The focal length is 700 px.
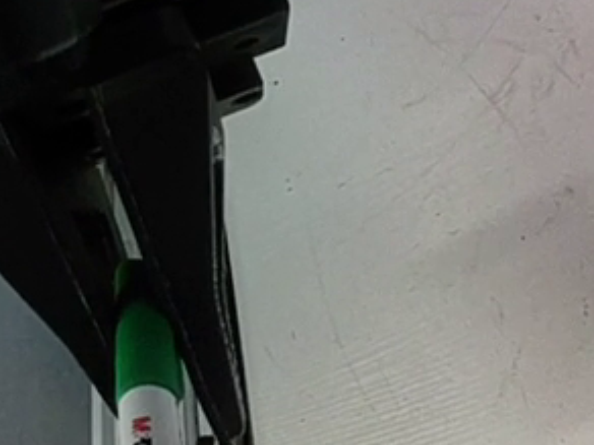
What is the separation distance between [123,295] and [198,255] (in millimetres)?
17

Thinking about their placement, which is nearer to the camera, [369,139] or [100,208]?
[100,208]

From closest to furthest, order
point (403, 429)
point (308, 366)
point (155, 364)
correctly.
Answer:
point (155, 364), point (403, 429), point (308, 366)

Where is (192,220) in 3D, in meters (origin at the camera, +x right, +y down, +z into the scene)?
(-0.019, 0.000, 0.129)

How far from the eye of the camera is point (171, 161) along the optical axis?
0.411 feet

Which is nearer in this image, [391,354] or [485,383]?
[485,383]

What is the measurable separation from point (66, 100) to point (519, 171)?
0.29m

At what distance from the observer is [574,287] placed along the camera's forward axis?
319 millimetres

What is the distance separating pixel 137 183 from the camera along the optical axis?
0.409ft

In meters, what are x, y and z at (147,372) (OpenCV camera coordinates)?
(-0.025, 0.026, 0.115)

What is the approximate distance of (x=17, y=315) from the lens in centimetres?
50.2

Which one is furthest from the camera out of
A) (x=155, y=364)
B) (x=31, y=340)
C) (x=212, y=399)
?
(x=31, y=340)

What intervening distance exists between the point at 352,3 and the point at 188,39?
0.38 meters

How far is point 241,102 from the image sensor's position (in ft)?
0.60

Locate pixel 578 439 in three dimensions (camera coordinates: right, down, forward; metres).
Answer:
(0.127, 0.097, 0.288)

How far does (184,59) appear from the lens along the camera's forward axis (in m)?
0.12

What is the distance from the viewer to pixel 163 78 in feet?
0.40

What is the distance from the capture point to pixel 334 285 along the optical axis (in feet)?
1.28

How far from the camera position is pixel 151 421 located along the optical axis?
104mm

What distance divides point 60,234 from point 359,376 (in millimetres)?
258

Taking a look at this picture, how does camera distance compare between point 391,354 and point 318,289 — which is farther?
point 318,289

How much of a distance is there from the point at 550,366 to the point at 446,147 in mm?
139
